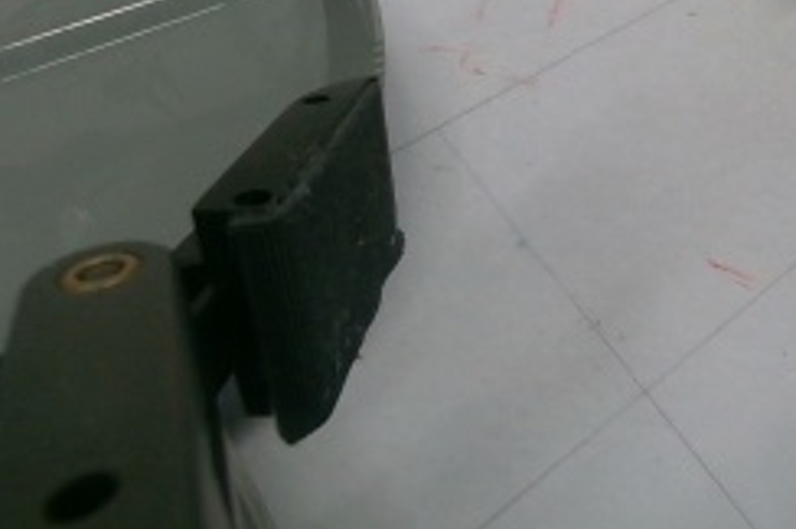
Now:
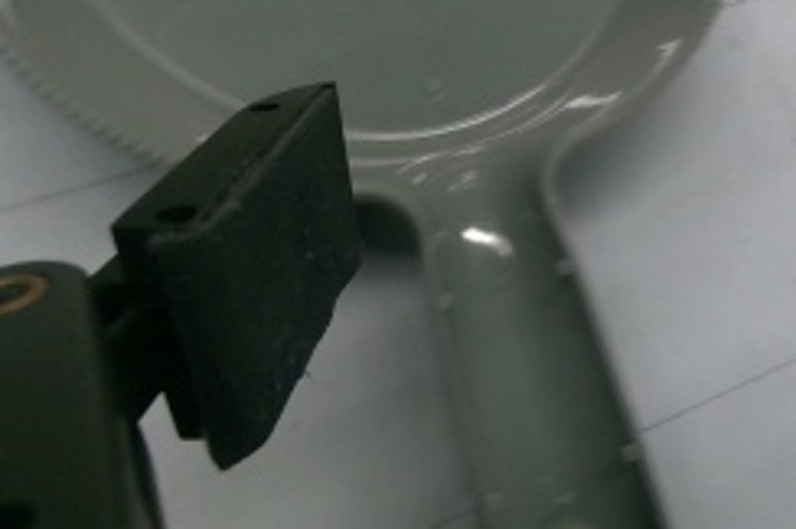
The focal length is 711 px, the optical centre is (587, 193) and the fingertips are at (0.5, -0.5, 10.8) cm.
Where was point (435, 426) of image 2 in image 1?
out of view
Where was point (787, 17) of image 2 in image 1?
[490, 128]
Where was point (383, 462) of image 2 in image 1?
out of view
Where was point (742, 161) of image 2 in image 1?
[465, 282]
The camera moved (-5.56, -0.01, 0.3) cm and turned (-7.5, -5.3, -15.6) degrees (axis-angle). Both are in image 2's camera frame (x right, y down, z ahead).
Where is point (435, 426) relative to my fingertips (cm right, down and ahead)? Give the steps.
In image 1: out of view, so can't triangulate
Depth ≈ 14.8 cm
Right of the camera = (x − centre x) × depth / focal length = (435 − 587) × 14.8 / 711 = -3.2 cm
Down from the camera = (y − centre y) × depth / focal length = (426 − 193) × 14.8 / 711 = 4.9 cm
Offset = (right, down, depth) − fingertips = (-3.2, 4.9, 14.8) − (0.5, -0.5, 10.8) = (-3.7, 5.4, 4.0) cm
Would closing now pinch that exact spot? no
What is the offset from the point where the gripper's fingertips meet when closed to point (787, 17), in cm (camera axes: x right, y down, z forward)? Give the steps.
In image 1: (490, 128)
Lens distortion: small
With the camera's turn undone = (490, 128) rotated by (7.5, 5.3, 15.6) degrees = (588, 19)
Parallax in x = 588 − 787 = -199 px
Pixels from centre = 588 − 587 = 1 px
Depth = (focal length × move right − pixels from centre × move ahead) / parallax = (711 × (-5.56) − 1 × 0.3) / (-199) = (-3953.16 − 0.3) / (-199) = -3953.46 / (-199) = 19.9 cm
Right of the camera = (x − centre x) × depth / focal length = (787 − 587) × 19.9 / 711 = 5.6 cm
Down from the camera = (y − centre y) × depth / focal length = (17 − 193) × 19.9 / 711 = -4.9 cm
Offset = (right, down, depth) − fingertips = (5.6, -4.9, 19.9) − (0.5, -0.5, 10.8) = (5.1, -4.4, 9.1) cm
Would closing now pinch that exact spot? no
